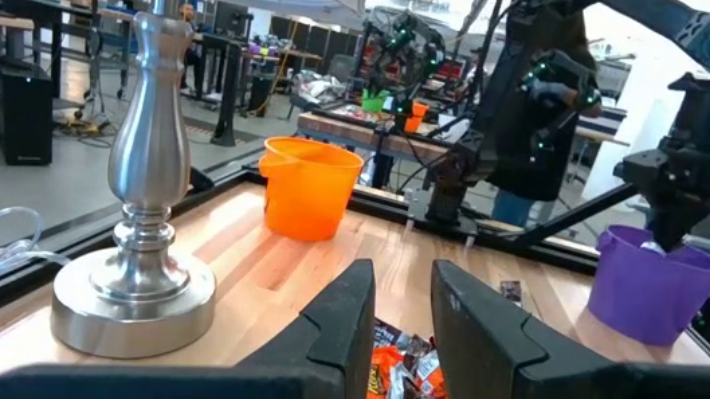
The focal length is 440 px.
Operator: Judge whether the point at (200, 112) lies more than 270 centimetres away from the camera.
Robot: Yes
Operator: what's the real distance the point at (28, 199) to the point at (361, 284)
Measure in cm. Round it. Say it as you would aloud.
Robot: Three hundred twenty centimetres
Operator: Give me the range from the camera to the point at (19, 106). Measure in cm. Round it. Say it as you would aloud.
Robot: Two hundred ninety-six centimetres
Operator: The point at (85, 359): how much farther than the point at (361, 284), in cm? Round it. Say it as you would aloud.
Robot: Twenty-four centimetres
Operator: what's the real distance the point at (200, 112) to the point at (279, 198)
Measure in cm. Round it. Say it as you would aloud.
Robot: Five hundred forty-five centimetres
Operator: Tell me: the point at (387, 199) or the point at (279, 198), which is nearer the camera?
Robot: The point at (279, 198)
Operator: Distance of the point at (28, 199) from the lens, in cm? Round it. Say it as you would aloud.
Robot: Two hundred sixty-three centimetres
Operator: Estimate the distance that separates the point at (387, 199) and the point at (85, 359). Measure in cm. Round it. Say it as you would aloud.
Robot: Sixty-two centimetres
